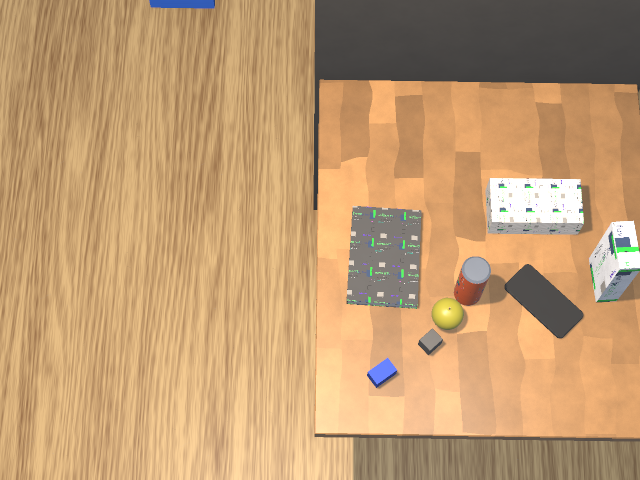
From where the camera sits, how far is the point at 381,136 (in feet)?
7.693

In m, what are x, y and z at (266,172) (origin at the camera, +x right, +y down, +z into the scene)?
(-0.141, -0.178, 3.064)

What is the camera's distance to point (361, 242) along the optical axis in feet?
7.342

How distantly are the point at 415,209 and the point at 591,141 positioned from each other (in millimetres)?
391

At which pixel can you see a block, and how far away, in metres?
(382, 372), 2.134 metres

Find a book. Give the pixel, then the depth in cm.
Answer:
(384, 257), 222.7 cm

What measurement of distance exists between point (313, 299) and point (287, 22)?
819mm

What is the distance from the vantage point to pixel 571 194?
7.333ft

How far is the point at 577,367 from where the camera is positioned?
7.116ft

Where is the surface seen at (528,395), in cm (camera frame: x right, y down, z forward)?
(38.6, 28.8, 214.8)

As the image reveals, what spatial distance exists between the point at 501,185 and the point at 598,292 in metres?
0.274

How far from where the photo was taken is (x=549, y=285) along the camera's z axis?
7.284 feet

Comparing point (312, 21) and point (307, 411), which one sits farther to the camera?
point (312, 21)

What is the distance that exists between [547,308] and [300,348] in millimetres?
847

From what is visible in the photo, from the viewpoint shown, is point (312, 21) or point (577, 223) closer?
point (577, 223)

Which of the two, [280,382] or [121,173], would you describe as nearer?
[280,382]

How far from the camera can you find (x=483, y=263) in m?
2.101

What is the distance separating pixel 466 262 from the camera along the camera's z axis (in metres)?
2.102

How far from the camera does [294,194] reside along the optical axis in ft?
9.979
